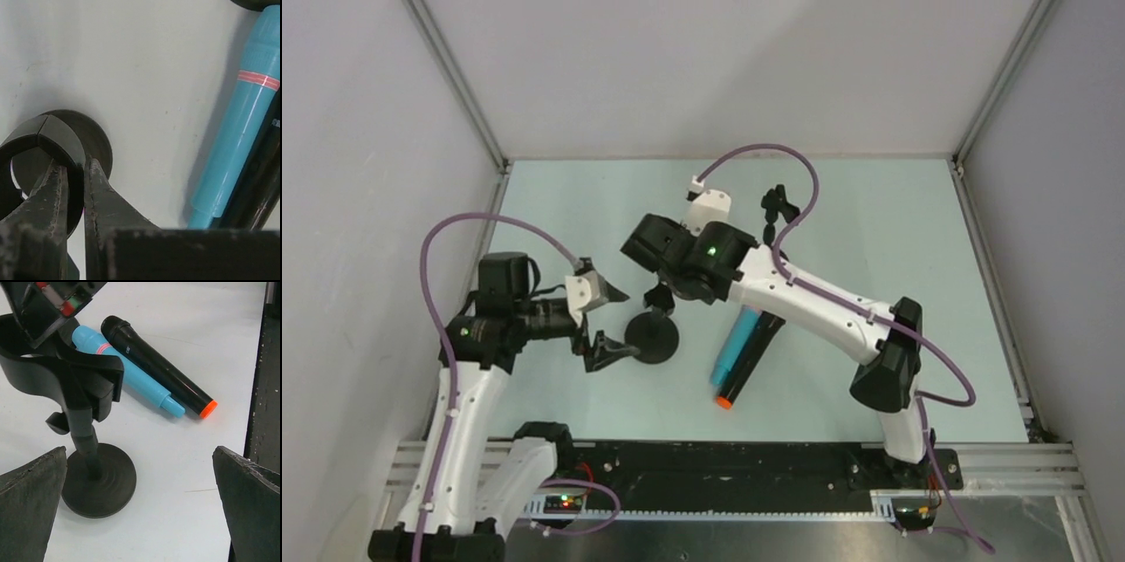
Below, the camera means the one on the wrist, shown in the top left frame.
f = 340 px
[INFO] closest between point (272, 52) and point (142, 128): point (272, 52)
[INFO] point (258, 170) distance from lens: 0.34 metres
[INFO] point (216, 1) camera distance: 0.35 metres
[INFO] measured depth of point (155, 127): 0.37 metres
